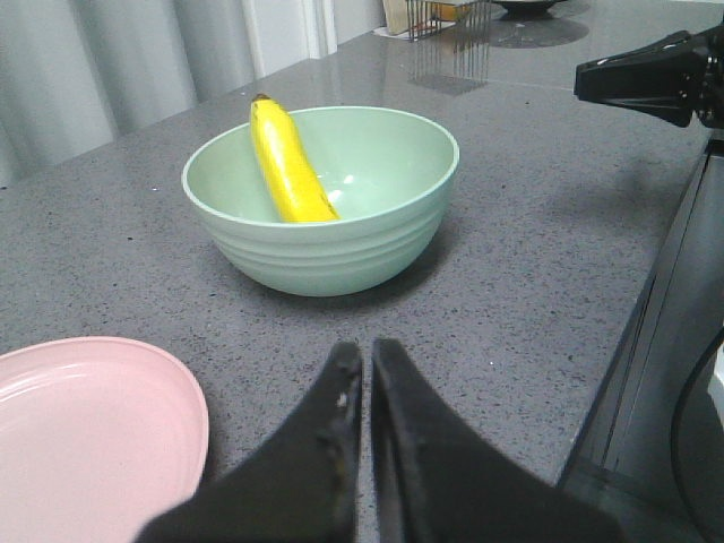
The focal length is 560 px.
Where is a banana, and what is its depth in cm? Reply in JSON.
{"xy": [300, 198], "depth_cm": 43.2}
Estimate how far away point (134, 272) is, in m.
0.46
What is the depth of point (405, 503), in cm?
6.0
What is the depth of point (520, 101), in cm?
74.5
